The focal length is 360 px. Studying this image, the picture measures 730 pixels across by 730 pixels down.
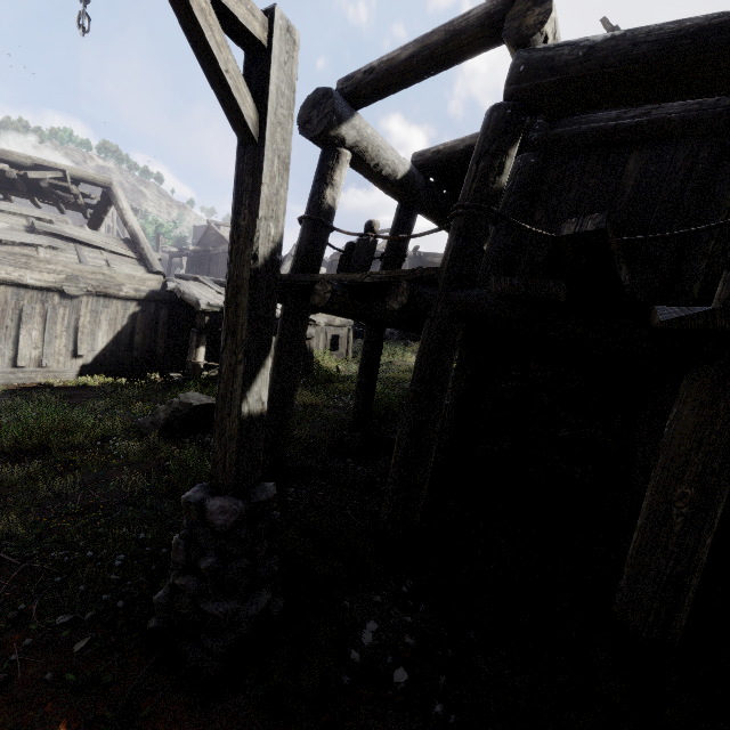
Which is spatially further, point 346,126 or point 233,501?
point 346,126

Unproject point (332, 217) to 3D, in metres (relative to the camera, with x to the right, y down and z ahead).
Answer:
(-0.45, -2.06, 5.09)

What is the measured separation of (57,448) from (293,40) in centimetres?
671

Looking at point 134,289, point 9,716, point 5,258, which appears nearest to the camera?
point 9,716

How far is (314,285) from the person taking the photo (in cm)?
489

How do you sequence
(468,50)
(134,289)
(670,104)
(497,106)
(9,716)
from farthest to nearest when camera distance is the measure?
(134,289), (670,104), (468,50), (497,106), (9,716)

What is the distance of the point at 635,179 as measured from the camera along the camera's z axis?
4773 millimetres

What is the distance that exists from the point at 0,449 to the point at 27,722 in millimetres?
4887

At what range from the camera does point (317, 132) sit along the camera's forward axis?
4.48 metres

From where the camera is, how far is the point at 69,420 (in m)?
6.86

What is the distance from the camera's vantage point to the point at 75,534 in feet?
13.2

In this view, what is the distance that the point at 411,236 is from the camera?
14.0ft

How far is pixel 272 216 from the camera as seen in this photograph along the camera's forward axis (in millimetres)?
2785

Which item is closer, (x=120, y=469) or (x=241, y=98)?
(x=241, y=98)

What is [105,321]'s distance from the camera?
34.9 ft

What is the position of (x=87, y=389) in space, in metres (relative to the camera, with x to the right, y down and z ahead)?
(-7.19, 0.64, 9.45)

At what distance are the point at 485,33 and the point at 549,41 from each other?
0.70 m

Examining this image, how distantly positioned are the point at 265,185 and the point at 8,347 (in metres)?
10.4

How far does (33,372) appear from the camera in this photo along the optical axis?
950 centimetres

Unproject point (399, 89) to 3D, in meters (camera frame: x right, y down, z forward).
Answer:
(0.43, -3.44, 4.56)

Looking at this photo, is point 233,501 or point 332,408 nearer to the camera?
point 233,501

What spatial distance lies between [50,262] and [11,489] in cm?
722

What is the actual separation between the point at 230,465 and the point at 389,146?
5.30 metres
